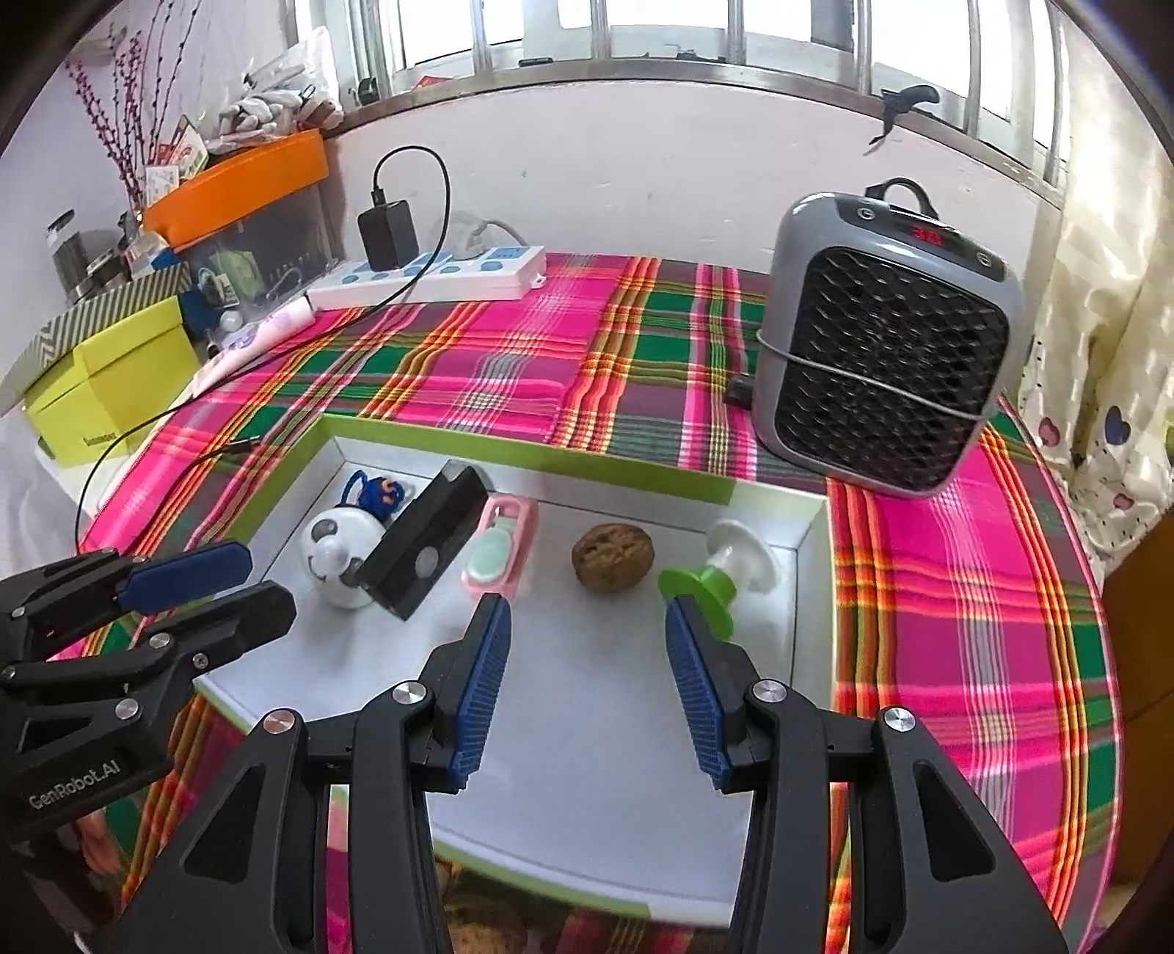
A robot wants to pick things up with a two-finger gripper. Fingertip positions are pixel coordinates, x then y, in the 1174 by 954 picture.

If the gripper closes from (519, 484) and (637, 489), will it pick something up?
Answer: No

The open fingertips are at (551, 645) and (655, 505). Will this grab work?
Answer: No

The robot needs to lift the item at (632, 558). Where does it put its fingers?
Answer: [[543, 576], [680, 571]]

